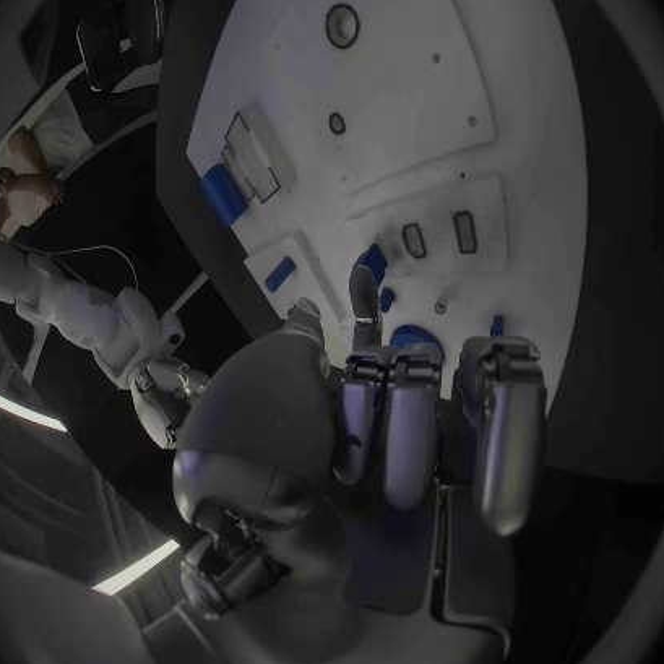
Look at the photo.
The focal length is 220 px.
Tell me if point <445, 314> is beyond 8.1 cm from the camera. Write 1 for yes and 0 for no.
1

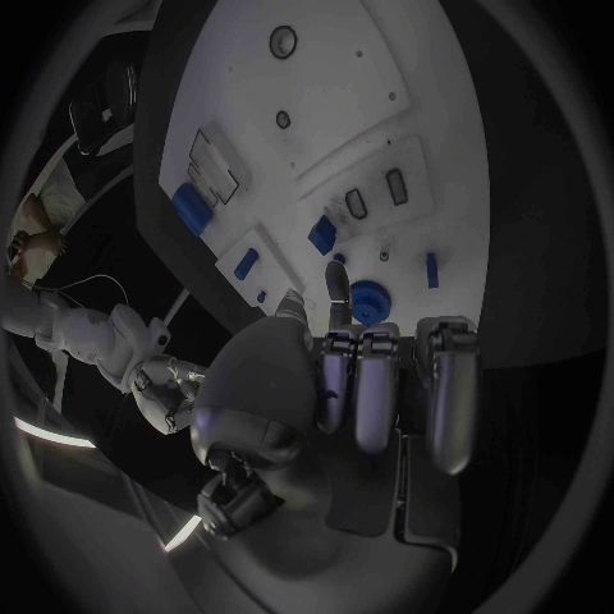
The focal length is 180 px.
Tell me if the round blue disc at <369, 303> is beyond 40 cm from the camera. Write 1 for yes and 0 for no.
0

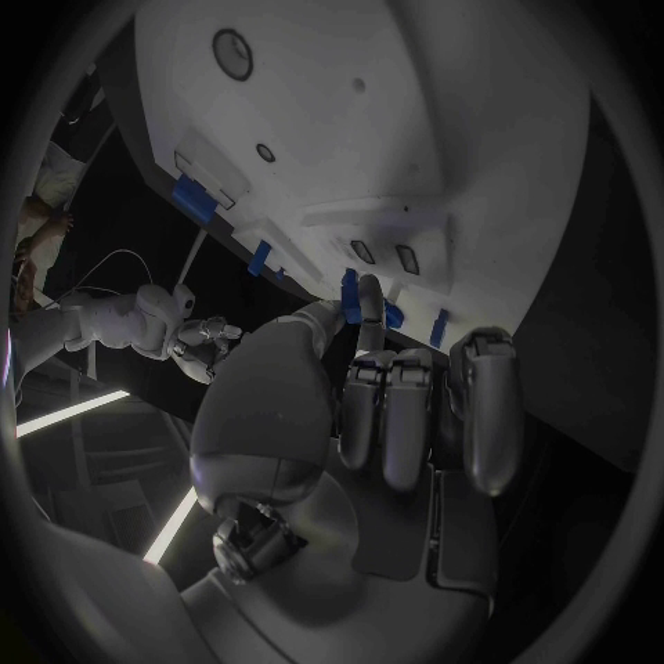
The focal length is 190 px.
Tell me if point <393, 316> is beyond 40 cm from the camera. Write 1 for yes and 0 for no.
0

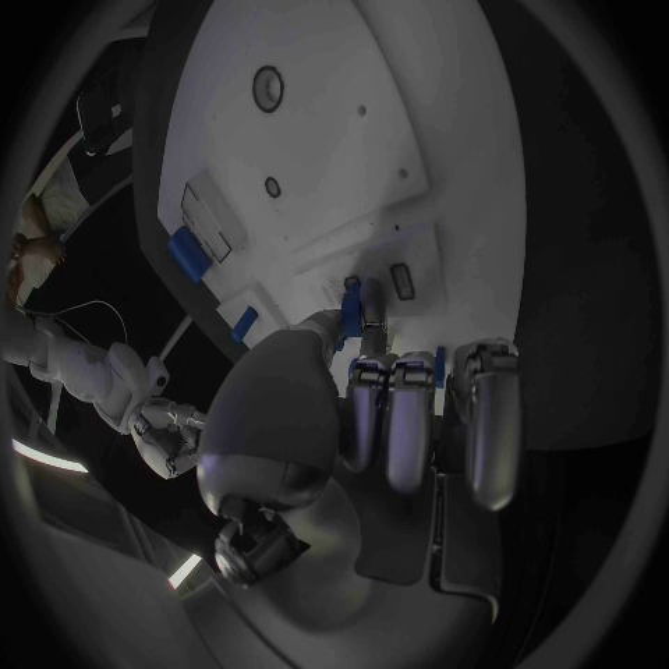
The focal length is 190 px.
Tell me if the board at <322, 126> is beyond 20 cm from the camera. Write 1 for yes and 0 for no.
0

